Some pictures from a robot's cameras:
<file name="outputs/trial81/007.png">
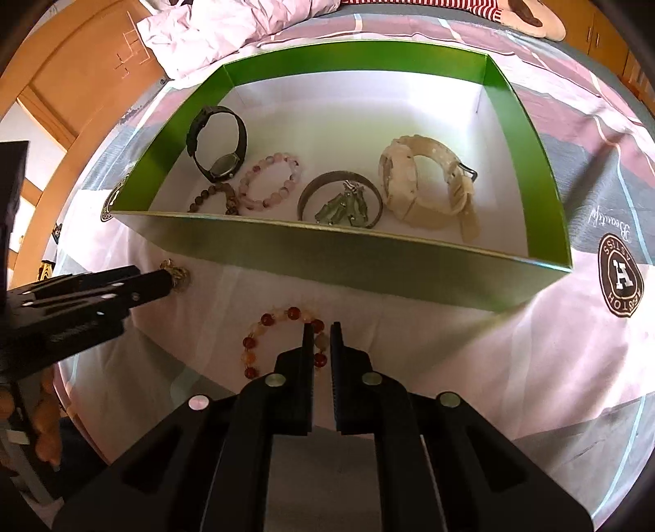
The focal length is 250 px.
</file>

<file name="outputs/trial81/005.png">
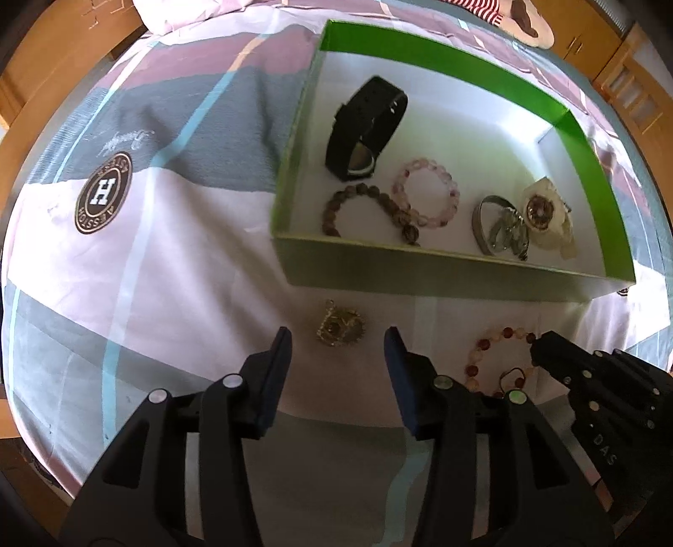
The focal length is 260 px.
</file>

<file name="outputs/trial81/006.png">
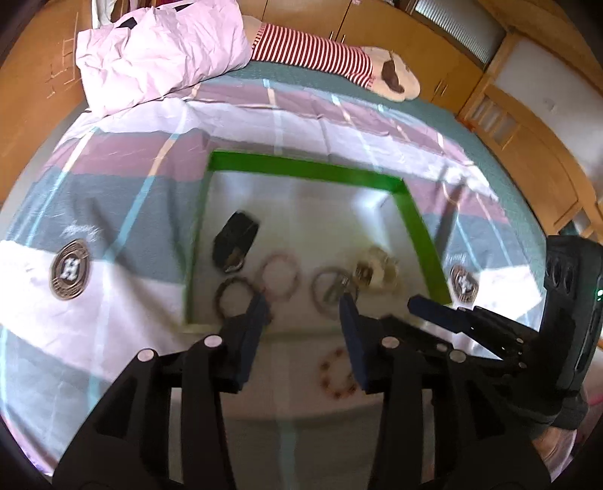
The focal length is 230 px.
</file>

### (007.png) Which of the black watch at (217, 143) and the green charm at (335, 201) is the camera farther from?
black watch

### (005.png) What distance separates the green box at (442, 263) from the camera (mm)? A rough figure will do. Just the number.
93

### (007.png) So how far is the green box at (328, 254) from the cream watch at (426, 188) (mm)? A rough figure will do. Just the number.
106

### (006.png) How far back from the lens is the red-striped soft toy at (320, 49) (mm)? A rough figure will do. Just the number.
711

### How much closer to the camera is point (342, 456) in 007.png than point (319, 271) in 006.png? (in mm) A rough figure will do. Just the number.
165

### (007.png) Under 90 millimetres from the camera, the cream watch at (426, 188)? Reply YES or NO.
NO

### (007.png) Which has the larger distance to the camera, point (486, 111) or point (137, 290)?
point (486, 111)

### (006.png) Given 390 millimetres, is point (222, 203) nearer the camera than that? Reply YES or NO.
YES

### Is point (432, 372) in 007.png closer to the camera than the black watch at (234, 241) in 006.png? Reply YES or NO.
YES

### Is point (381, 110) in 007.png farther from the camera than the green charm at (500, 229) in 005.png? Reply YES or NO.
YES

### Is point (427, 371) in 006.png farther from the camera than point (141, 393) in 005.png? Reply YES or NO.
NO

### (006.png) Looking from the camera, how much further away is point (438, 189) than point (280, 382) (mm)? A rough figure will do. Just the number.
281

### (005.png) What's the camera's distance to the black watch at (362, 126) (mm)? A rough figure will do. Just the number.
126

